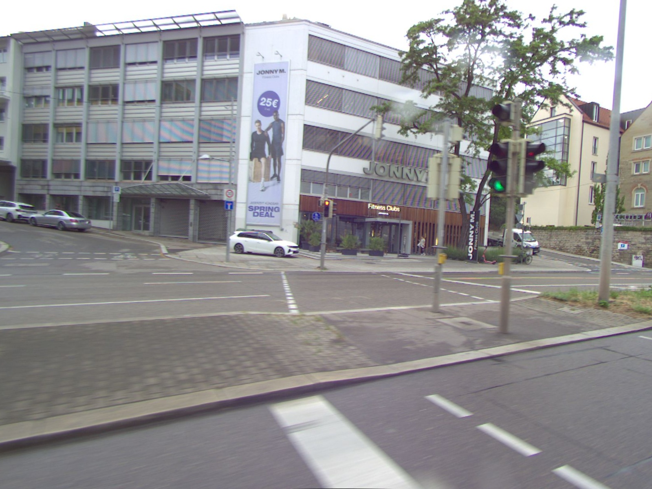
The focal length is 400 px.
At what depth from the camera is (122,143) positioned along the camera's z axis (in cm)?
3603

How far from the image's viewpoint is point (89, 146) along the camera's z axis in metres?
37.3

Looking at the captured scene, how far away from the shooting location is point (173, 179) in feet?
104

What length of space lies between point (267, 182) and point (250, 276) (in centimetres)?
1768

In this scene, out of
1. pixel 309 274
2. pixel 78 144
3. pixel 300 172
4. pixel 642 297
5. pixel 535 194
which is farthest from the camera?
pixel 535 194

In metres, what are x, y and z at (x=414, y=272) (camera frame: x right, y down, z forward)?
(4.18, 1.27, 18.70)

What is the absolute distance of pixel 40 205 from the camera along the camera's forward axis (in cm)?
3876

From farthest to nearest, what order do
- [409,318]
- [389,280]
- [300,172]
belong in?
1. [300,172]
2. [389,280]
3. [409,318]

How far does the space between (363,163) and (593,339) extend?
92.2 feet

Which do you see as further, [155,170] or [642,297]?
[155,170]

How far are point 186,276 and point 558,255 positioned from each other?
115ft

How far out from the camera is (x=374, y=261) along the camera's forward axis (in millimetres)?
23737

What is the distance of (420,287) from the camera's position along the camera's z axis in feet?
40.8

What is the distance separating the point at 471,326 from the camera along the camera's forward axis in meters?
6.95

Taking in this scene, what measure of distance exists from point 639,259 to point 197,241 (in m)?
41.7

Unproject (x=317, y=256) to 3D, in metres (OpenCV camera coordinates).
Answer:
(-0.52, 0.74, 24.73)

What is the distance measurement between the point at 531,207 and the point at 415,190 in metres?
25.2

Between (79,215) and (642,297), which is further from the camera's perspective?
(79,215)

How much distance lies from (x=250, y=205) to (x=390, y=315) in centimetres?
2610

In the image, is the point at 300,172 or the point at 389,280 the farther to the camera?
the point at 300,172

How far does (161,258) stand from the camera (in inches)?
778

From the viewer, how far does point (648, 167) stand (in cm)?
4714

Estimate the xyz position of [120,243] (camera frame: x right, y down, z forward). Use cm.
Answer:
(-1249, -9, 2507)
